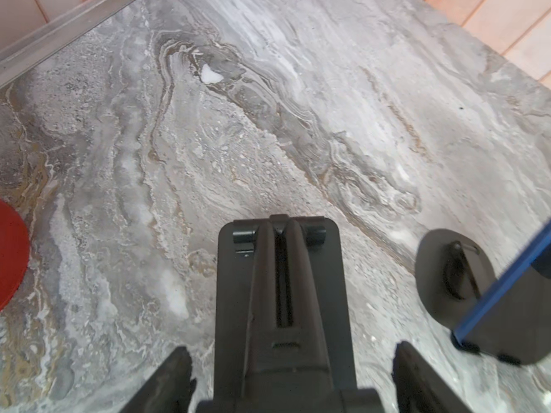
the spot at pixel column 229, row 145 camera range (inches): 9.2
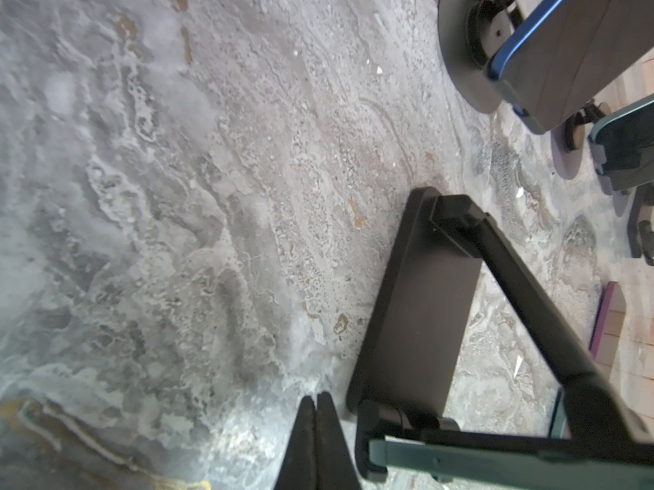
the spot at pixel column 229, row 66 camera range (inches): 3.7
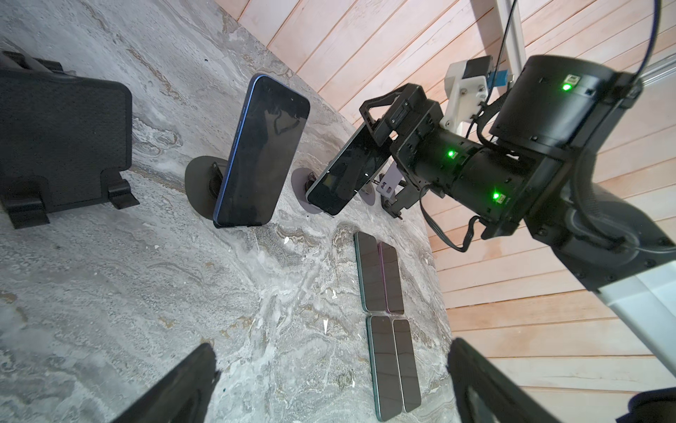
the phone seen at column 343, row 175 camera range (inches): 13.1
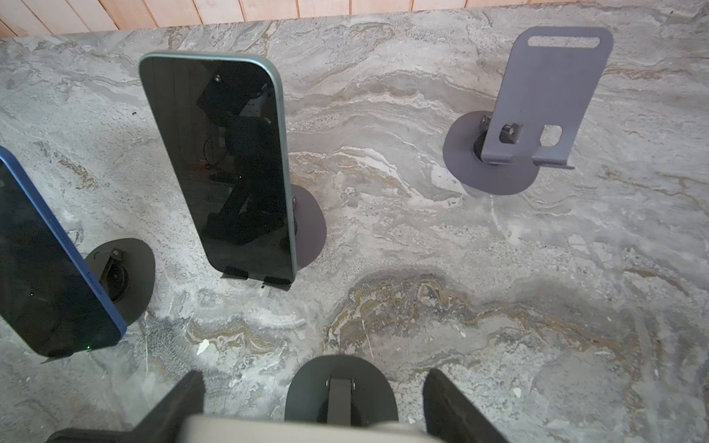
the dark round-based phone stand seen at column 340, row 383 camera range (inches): 8.2
